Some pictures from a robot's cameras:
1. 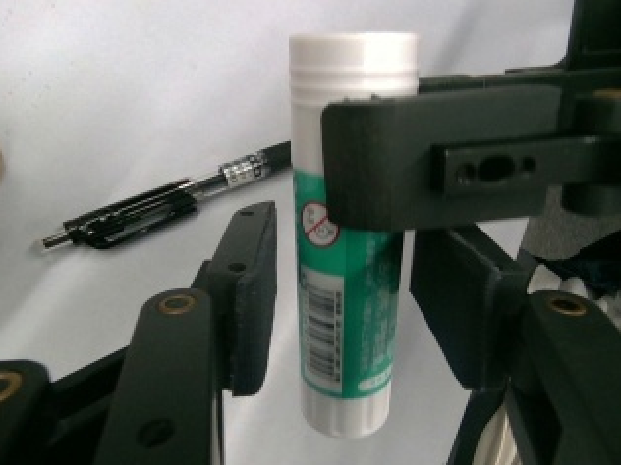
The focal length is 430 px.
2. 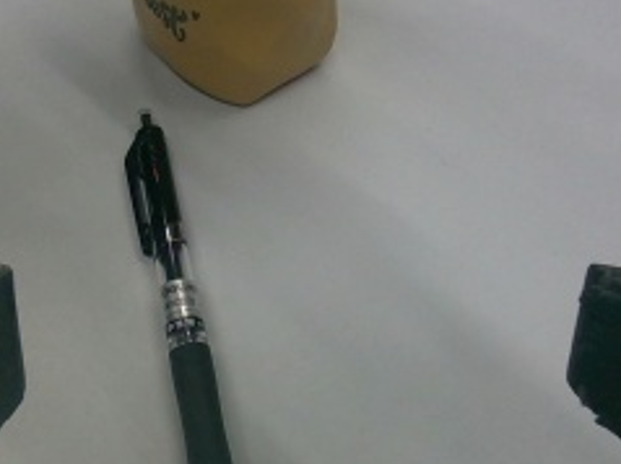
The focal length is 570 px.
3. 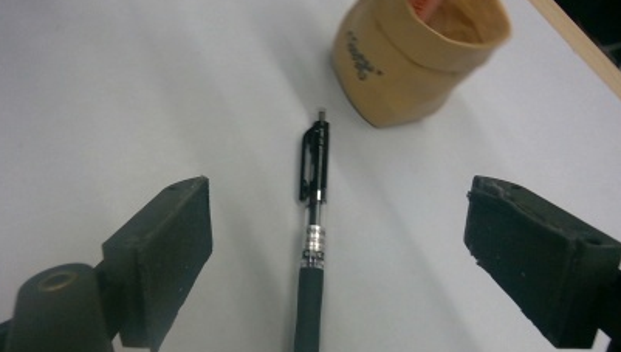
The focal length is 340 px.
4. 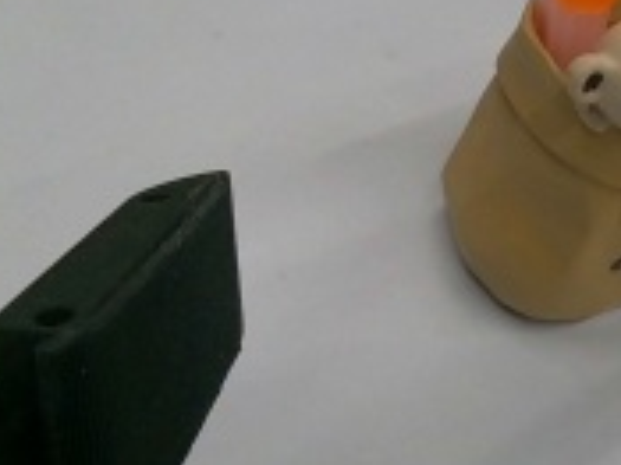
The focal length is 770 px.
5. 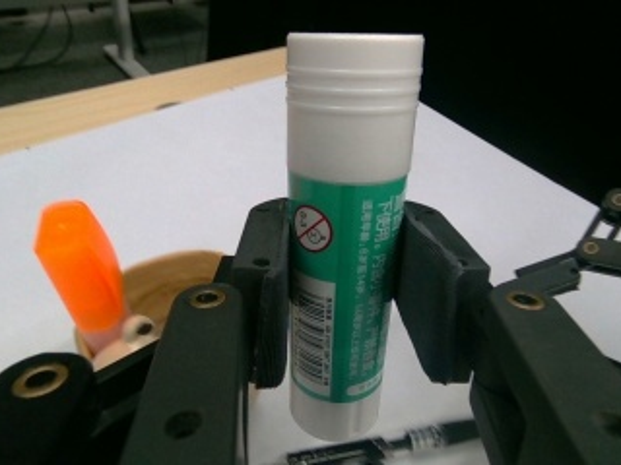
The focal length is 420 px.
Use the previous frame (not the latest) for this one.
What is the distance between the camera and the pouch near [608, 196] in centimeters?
17.6 cm

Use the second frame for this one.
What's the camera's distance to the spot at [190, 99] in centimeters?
21.9 cm

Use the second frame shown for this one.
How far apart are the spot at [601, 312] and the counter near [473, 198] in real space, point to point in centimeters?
11.9 cm

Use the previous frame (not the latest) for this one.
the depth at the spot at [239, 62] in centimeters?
28.7 cm

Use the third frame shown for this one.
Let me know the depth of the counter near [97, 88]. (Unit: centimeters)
17.9 cm

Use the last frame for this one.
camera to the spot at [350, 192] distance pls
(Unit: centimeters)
8.4 cm

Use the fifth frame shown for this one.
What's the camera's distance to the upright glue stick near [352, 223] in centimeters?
8.7 cm

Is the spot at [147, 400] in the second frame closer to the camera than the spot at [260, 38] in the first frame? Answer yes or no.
yes

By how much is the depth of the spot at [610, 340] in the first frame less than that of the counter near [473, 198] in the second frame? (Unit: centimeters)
14.6 cm

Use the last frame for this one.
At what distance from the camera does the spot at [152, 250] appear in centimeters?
28.4 cm

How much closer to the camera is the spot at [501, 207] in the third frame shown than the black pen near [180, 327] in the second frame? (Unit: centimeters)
7.2 cm

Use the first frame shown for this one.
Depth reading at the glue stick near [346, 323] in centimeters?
9.8 cm

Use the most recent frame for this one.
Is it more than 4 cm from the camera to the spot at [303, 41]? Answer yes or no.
yes

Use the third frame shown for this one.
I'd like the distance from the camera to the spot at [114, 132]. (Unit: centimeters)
17.1 cm

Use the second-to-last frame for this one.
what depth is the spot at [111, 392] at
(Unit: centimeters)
7.6 cm

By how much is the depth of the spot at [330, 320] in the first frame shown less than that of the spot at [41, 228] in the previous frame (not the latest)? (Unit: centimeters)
13.9 cm

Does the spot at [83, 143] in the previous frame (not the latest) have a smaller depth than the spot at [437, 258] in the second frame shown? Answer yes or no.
no

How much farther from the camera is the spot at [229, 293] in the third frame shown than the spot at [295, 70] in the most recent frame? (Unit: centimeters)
7.6 cm

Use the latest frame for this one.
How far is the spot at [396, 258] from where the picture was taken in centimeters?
9.6 cm

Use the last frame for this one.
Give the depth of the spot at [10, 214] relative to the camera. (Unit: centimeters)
28.4 cm

